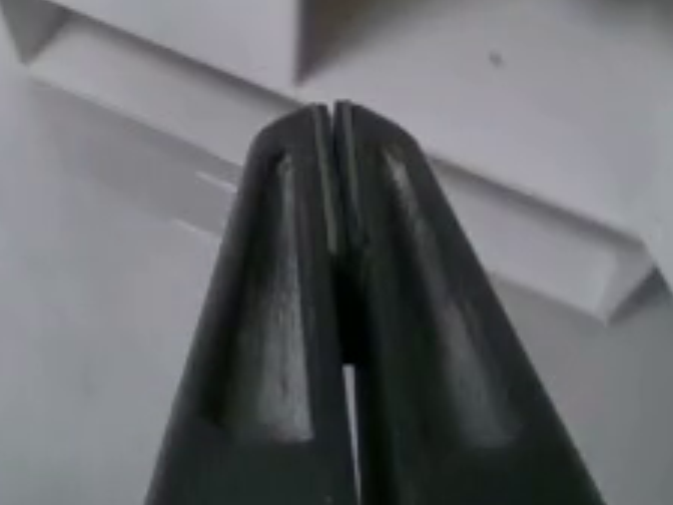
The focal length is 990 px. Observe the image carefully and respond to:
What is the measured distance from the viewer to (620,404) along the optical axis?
79.7 centimetres

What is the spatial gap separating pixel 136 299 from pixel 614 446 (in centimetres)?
39.7

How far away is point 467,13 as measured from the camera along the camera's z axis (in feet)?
2.437

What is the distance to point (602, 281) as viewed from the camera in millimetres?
815

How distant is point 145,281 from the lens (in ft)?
2.708

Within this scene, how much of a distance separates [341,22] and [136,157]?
0.238 meters

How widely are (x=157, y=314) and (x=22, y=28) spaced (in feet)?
0.929

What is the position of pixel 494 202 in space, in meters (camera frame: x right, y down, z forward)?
(0.126, -0.042, 0.815)

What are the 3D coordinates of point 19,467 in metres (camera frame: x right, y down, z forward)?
(-0.253, 0.170, 0.776)

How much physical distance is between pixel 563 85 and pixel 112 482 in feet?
1.499

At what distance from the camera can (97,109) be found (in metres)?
0.881

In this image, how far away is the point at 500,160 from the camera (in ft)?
2.293

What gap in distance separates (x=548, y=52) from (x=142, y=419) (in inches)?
16.61

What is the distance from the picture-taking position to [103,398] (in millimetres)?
794

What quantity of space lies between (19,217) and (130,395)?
0.188 metres

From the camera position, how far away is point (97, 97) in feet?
2.846

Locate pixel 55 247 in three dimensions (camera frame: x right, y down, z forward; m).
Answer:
(-0.243, -0.005, 0.835)

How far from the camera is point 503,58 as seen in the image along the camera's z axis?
72.9cm
